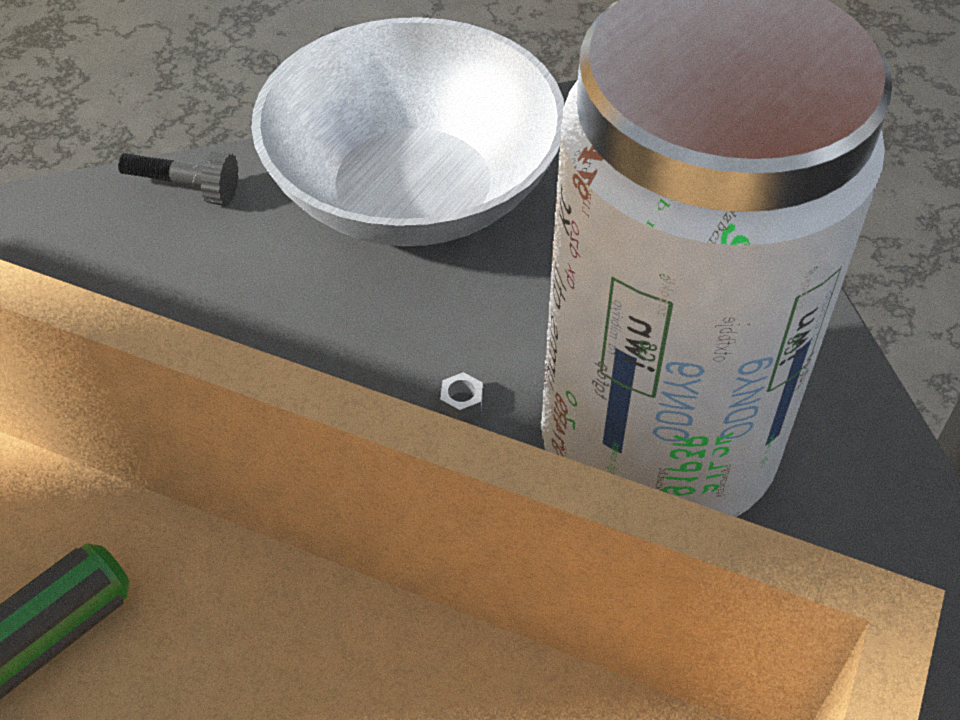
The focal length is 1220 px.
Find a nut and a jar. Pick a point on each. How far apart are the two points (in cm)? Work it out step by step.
Nut: at (461, 386), depth ≈ 39.1 cm
Jar: at (705, 234), depth ≈ 26.0 cm
Offset across the image ≈ 6.5 cm
Depth offset = 39.1 - 26.0 = 13.1 cm
Total distance = √(offset across the image² + depth offset²) = √(6.5² + 13.1²) = 14.6 cm
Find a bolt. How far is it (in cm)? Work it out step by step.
Pixel: (207, 176)
Edge pixels: (117, 163), (237, 180)
Size in pixels = √((237 - 117)² + (180 - 163)²) = 121 px
True size ≈ 4.4 cm
Distance = focal length · true size / size in pixels = 1220 · 4.4 / 121 = 44.4 cm
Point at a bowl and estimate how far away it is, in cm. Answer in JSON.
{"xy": [408, 129], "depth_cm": 46.6}
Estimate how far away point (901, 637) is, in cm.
25.9
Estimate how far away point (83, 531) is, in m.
0.358
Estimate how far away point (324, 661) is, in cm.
33.3
